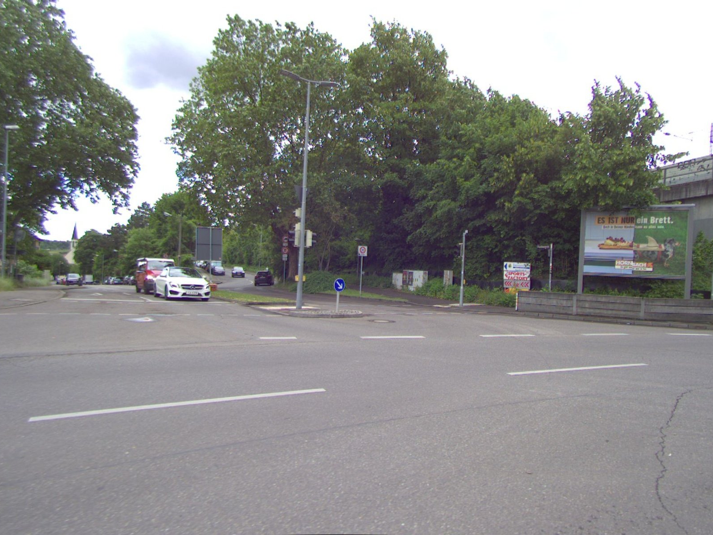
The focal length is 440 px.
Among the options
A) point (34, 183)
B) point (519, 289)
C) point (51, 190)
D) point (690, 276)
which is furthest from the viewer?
point (51, 190)

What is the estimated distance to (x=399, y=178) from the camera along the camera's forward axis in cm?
3182

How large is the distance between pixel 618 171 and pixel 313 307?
13585 millimetres

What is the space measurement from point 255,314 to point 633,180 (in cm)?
1660

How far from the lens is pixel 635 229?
61.6ft

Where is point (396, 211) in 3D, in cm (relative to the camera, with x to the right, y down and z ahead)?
(314, -426, 3488)

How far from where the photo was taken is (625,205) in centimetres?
1862

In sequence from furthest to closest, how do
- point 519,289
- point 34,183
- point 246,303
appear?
point 34,183
point 519,289
point 246,303

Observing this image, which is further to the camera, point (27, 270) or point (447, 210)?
point (27, 270)

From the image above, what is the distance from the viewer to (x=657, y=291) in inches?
743

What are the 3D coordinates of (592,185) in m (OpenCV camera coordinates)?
(9.70, -3.25, 18.54)

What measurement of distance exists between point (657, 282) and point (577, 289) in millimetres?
3056

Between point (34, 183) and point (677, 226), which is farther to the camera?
point (34, 183)

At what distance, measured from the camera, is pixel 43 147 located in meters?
25.4

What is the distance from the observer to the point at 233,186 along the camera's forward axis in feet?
96.6

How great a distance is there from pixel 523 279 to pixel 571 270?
2.46m

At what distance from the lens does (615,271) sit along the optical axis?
18.9m

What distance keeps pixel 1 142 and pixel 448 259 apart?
1075 inches

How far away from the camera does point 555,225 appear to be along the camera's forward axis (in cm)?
2075

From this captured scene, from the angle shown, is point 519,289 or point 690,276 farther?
point 690,276

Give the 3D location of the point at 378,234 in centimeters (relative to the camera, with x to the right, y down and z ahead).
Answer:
(174, -250, 3516)

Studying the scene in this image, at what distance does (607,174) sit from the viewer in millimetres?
19199

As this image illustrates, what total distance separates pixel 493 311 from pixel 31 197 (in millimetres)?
29340
